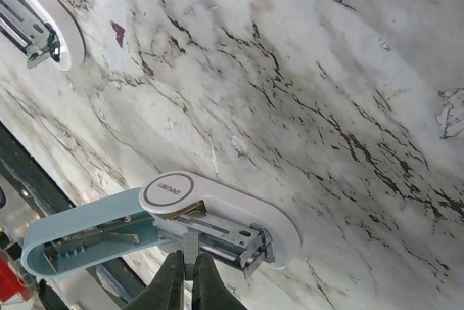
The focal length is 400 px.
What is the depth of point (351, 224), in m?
0.123
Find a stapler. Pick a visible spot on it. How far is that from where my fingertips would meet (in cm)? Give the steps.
Where the fingertips would meet: at (194, 261), depth ~ 14.9 cm
Stapler: at (238, 228), depth ~ 14.9 cm
Forward = object depth - fingertip depth = 14.9 - 14.9 = 0.0 cm
Right of the fingertips ~ 1.6 cm
Down from the fingertips ~ -1.2 cm
Distance = sqrt(forward**2 + right**2 + down**2) = sqrt(0.0**2 + 1.6**2 + (-1.2)**2) = 2.0 cm
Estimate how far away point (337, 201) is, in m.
0.121
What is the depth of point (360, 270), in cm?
13.3
